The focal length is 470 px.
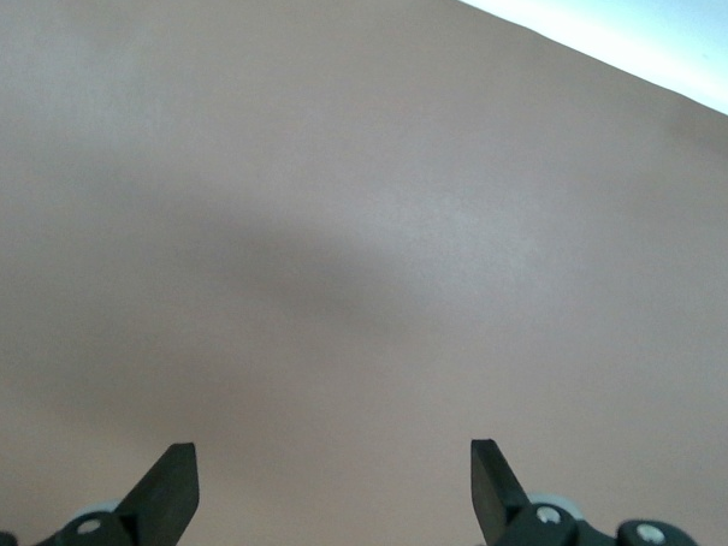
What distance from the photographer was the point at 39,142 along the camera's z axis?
1.908ft

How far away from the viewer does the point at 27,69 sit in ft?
1.89

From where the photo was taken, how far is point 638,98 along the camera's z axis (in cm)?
54.5

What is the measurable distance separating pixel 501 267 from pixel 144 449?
1.697 ft

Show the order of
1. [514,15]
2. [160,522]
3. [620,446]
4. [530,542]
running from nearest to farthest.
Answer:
[530,542] < [160,522] < [514,15] < [620,446]

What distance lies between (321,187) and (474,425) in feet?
1.17

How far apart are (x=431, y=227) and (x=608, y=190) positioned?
8.52 inches

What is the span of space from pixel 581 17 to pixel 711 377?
1.522ft

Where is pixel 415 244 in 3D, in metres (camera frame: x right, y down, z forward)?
(0.063, -0.034, 0.572)

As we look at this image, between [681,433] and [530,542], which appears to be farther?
[681,433]

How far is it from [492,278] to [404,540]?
14.27 inches

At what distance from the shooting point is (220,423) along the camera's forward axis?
0.60 meters

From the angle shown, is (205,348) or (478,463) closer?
(478,463)

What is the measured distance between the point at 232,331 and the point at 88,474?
0.28 meters

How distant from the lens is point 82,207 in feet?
1.92

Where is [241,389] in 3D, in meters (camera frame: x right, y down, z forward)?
(-0.158, 0.149, 0.597)

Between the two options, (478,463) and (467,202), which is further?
(467,202)

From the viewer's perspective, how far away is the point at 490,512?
126mm

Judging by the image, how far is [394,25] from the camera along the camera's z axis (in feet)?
1.81

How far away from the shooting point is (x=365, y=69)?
0.56m

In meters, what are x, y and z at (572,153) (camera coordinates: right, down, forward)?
(0.249, -0.143, 0.555)

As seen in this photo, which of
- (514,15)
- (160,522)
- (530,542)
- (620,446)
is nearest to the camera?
(530,542)

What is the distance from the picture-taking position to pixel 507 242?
56.7cm
